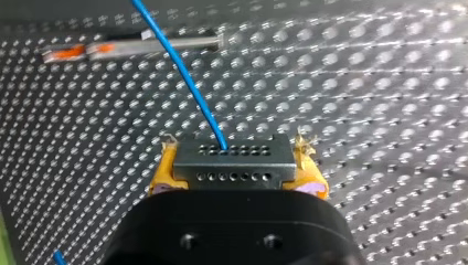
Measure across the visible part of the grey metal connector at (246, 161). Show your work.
True size ≈ 4.3 cm
Endpoints: (173, 161), (294, 161)
Size in pixels = 294 - 173 = 121 px
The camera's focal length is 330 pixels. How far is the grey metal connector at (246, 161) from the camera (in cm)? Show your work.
Distance = focal length × true size / size in pixels = 330 × 4.3 / 121 = 11.7 cm
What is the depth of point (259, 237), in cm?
7.3
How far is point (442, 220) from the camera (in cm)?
27.6
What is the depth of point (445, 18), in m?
0.233
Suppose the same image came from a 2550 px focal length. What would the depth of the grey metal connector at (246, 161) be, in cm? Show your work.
Distance = focal length × true size / size in pixels = 2550 × 4.3 / 121 = 90.6 cm
